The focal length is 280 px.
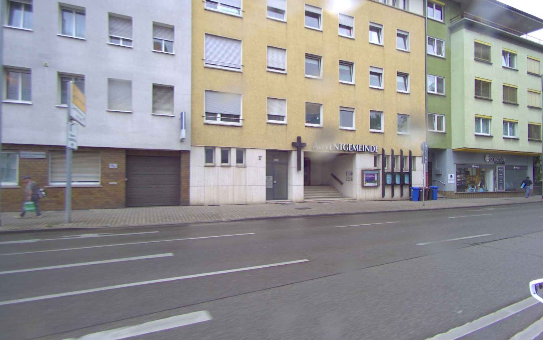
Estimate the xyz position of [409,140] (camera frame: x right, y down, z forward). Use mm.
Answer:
(10003, -2242, 20472)

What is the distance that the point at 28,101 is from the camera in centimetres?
1161

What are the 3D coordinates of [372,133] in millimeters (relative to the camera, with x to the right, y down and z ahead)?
(6810, -2541, 19117)

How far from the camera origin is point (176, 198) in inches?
569

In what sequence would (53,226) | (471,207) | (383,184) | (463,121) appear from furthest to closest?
(463,121)
(383,184)
(471,207)
(53,226)

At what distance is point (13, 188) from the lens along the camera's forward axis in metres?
11.6

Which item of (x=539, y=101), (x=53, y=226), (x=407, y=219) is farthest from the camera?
(x=539, y=101)

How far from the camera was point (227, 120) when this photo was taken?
15.2 m

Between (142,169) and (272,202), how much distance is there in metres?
6.88

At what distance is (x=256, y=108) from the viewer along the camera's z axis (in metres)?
15.8

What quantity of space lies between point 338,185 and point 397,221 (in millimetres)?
10732

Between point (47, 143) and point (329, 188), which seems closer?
point (47, 143)

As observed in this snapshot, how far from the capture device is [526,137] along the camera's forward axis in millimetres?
24671

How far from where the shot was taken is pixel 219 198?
14941 mm

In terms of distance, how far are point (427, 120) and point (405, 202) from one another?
34.2ft

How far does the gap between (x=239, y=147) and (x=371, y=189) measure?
31.3 feet

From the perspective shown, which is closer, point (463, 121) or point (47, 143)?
point (47, 143)

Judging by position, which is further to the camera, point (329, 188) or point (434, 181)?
point (434, 181)

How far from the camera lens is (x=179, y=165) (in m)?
14.2

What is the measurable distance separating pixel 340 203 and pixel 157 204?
966cm

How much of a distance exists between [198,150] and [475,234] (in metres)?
12.0

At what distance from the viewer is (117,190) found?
43.0ft

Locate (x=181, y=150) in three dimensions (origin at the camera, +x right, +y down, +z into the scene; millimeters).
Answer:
(-4678, -1041, 14225)
